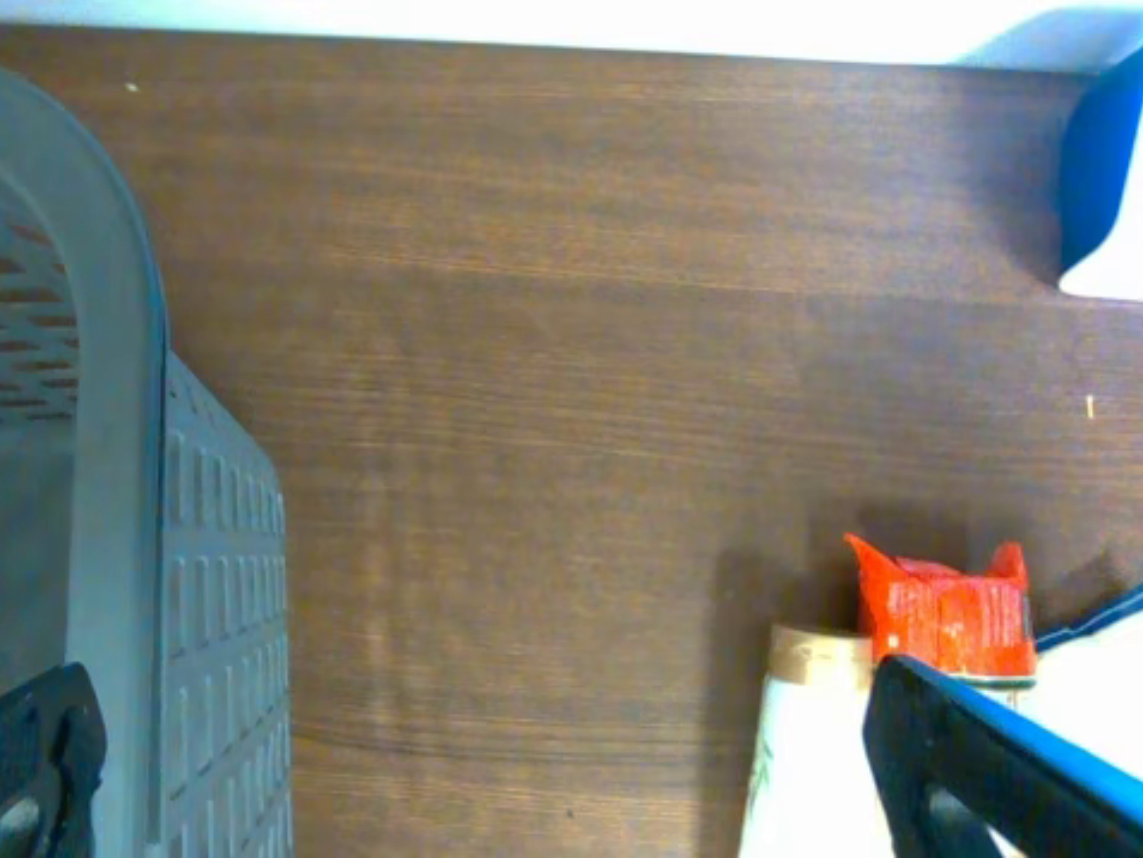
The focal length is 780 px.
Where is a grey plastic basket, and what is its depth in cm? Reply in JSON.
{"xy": [3, 502], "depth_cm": 43.1}
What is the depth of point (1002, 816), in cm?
7.1
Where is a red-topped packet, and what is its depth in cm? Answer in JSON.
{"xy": [947, 617], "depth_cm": 37.7}
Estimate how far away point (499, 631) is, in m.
0.421
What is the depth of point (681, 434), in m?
0.437
